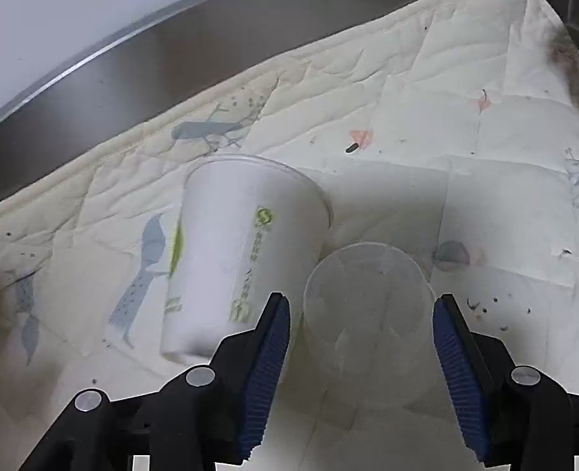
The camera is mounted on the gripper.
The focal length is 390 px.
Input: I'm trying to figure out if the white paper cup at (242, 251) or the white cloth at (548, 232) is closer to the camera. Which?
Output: The white paper cup.
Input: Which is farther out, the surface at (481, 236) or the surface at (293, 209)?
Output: The surface at (481, 236).
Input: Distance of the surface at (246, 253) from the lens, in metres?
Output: 0.149 m.
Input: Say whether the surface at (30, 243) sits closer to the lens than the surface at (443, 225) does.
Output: No.
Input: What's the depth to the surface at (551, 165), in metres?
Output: 0.198 m.
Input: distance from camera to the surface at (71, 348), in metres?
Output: 0.213 m.
